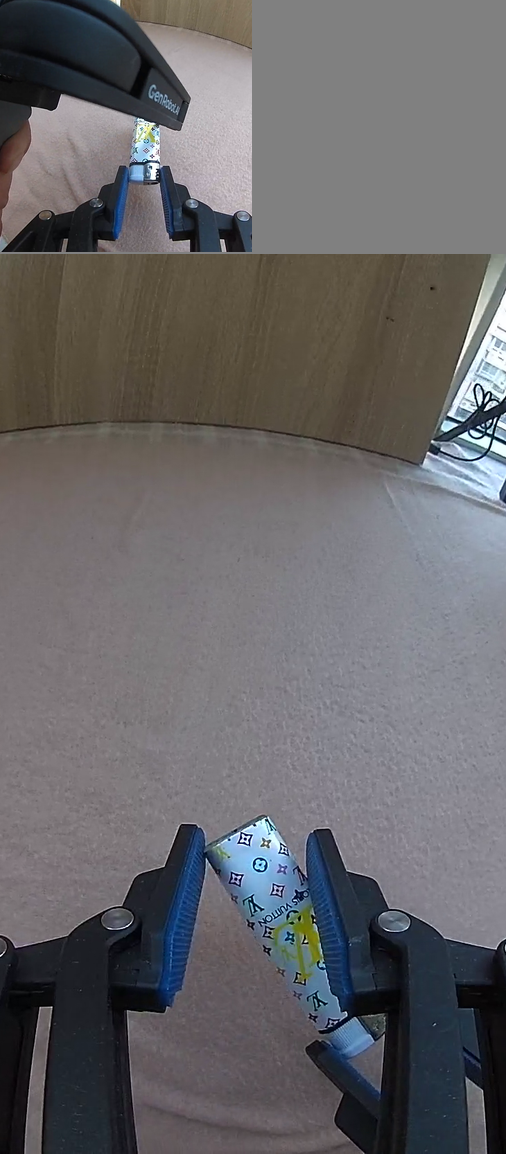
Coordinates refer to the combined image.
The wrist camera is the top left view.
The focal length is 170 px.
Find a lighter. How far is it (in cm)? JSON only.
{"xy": [147, 148], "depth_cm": 12.0}
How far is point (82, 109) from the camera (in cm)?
20.8
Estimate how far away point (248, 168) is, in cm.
14.8
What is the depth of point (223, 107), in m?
0.205
